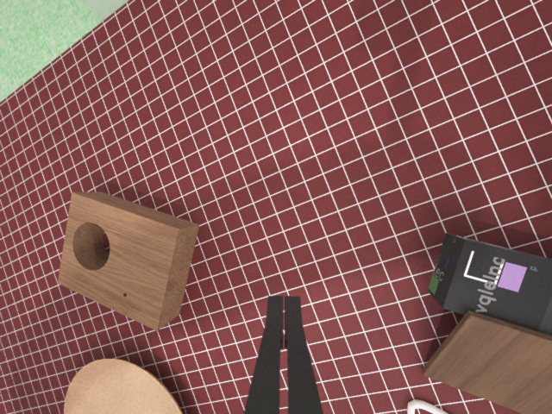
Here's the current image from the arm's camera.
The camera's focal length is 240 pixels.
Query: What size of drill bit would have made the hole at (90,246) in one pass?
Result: 5 centimetres.
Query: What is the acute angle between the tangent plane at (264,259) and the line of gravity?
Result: 90°.
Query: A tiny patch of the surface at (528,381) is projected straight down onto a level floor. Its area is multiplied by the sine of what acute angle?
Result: 64°.
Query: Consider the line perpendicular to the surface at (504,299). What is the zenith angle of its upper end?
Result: 0°.
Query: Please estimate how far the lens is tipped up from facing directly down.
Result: 15°.
